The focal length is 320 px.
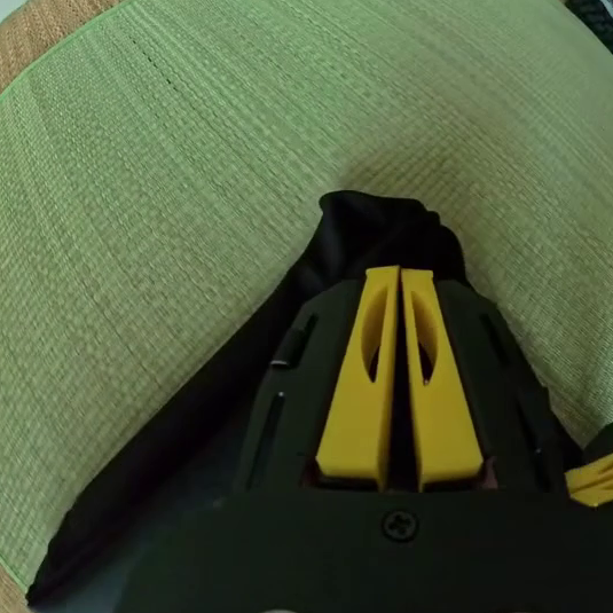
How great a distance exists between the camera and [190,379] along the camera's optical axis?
17.4 cm

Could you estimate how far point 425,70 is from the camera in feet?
0.724

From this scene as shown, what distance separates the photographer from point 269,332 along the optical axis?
0.178 m

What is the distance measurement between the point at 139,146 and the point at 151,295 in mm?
104

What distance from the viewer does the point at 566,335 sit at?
180mm

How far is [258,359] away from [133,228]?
0.111 meters

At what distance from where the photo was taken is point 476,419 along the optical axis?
0.065 meters

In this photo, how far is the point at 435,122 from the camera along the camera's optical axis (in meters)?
0.210

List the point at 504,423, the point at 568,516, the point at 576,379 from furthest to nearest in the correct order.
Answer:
the point at 576,379 > the point at 504,423 > the point at 568,516

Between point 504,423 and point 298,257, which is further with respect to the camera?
point 298,257

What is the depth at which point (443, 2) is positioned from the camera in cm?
24.6

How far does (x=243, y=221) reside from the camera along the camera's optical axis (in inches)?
7.56

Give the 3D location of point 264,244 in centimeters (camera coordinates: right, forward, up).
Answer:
(-2.6, 19.0, 3.5)

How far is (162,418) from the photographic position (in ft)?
0.550

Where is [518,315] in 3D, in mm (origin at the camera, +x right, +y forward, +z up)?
(139, 183, -8)

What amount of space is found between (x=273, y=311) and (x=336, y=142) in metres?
0.120

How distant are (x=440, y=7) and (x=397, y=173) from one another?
258 millimetres

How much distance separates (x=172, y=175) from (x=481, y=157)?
22.3cm

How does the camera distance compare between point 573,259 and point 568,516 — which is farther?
point 573,259

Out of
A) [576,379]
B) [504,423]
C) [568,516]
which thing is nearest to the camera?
[568,516]

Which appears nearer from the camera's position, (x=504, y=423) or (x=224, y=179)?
(x=504, y=423)

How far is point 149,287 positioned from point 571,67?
50.8 cm

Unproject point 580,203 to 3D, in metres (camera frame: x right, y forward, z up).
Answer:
(0.232, 0.201, 0.090)
